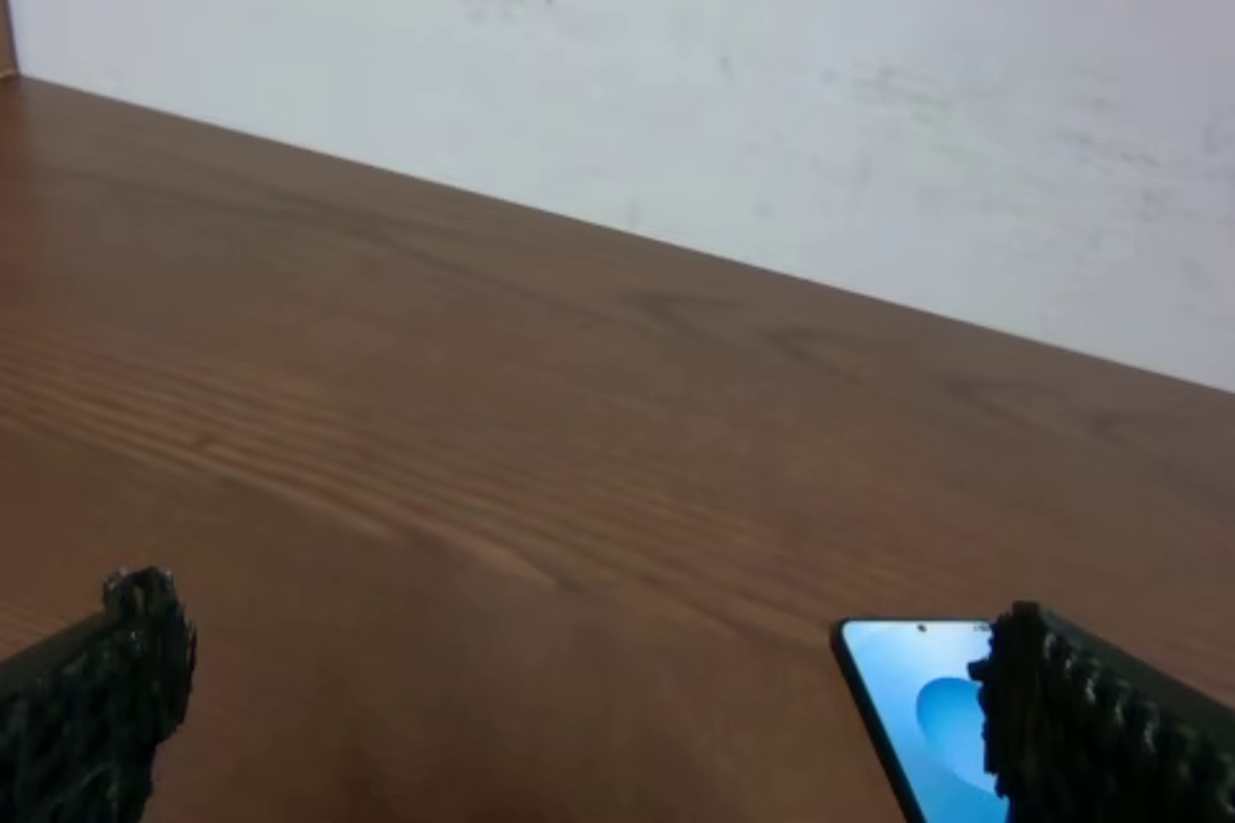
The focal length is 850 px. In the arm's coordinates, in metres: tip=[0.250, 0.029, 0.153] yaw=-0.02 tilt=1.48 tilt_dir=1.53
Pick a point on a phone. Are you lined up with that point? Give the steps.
Phone: at (904, 658)
Going straight down, the gripper lands: below the image
Offset right in the image: about 0.154 m
Offset up in the image: about 0.146 m
Image right, in the arm's axes = (cos(yaw), sin(yaw)) = (cos(-0.02), sin(-0.02)) = (1.000, -0.020)
Image up, in the arm's axes = (-sin(yaw), cos(yaw)) = (0.020, 1.000)
Move = offset right * image right + offset up * image up = 0.154 * (1.000, -0.020) + 0.146 * (0.020, 1.000) = (0.157, 0.143) m
Target = tip + move = (0.250, 0.029) + (0.157, 0.143) = (0.407, 0.172) m
Length of the move = sqrt(0.157^2 + 0.143^2) = 0.212 m
Lined up (within 0.02 m)? 0.212 >= 0.02, so no
